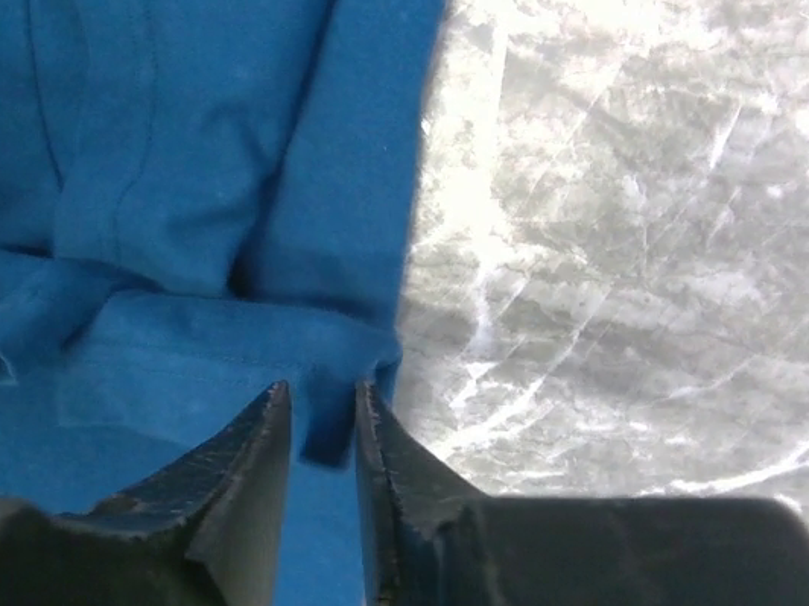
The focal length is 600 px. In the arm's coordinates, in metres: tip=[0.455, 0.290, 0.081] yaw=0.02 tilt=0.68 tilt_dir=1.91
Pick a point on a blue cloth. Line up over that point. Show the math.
Blue cloth: at (149, 164)
Going straight down, the gripper lands at: (345, 369)
Offset right in the image ≈ -0.069 m
Offset up in the image ≈ 0.058 m
Image right, in the arm's axes = (cos(yaw), sin(yaw)) = (cos(0.02), sin(0.02)) = (1.000, 0.020)
Image up, in the arm's axes = (-sin(yaw), cos(yaw)) = (-0.020, 1.000)
Move = offset right × image right + offset up × image up = -0.069 × (1.000, 0.020) + 0.058 × (-0.020, 1.000) = (-0.070, 0.057) m
Goal = tip + move = (0.455, 0.290) + (-0.070, 0.057) = (0.385, 0.347) m
Length of the move = √((-0.070)² + 0.057²) = 0.090 m
Lined up already (within 0.02 m)? 0.090 ≥ 0.02, so no
